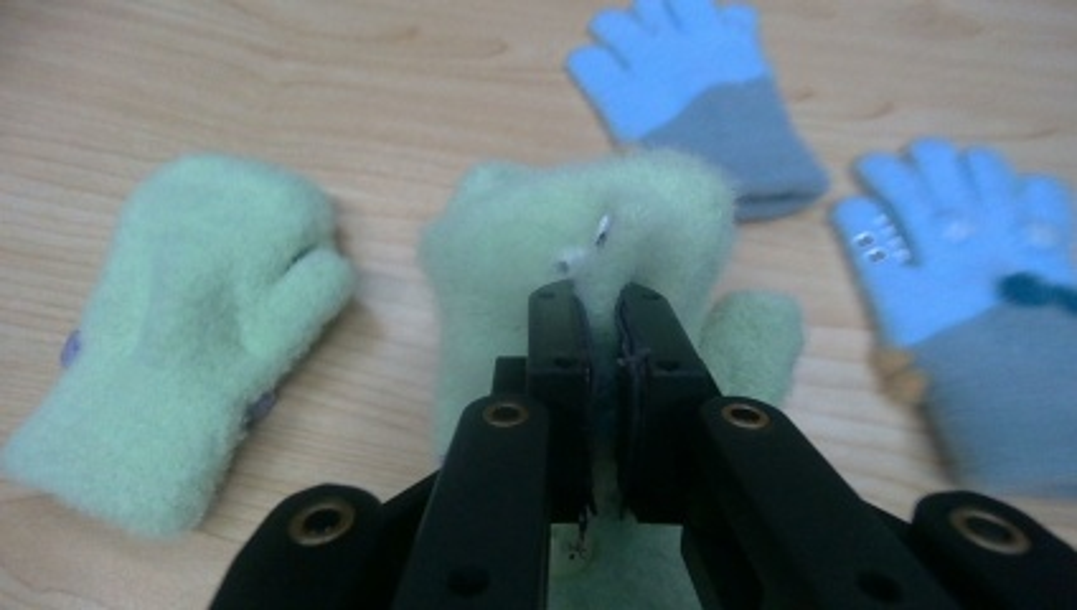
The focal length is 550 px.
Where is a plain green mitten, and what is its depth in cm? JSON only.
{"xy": [227, 280], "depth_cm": 15.8}
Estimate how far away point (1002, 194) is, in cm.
19.8
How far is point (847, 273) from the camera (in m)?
0.193
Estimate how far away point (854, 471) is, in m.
0.161
